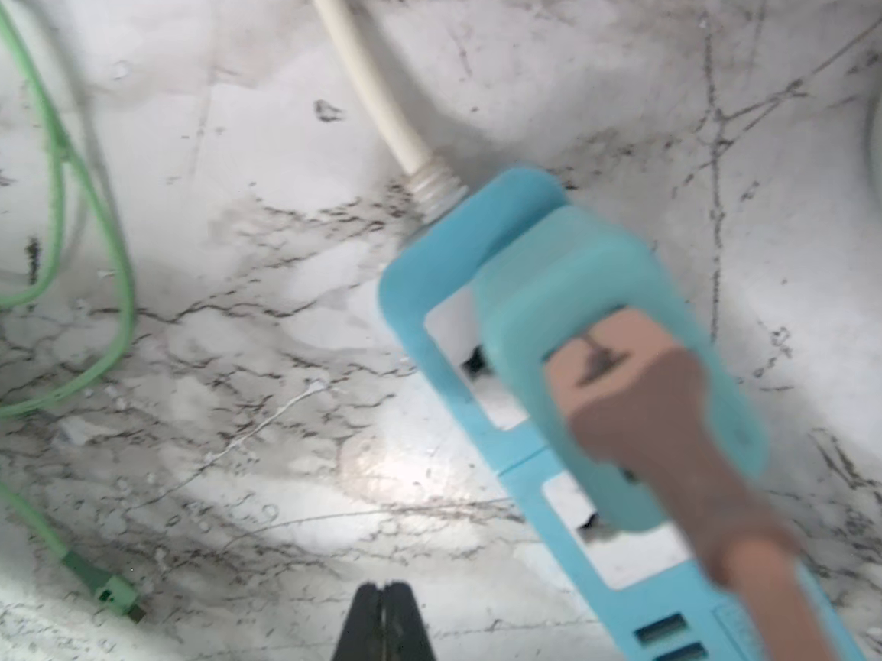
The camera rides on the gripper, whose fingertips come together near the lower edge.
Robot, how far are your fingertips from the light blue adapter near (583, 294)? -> approximately 0.067 metres
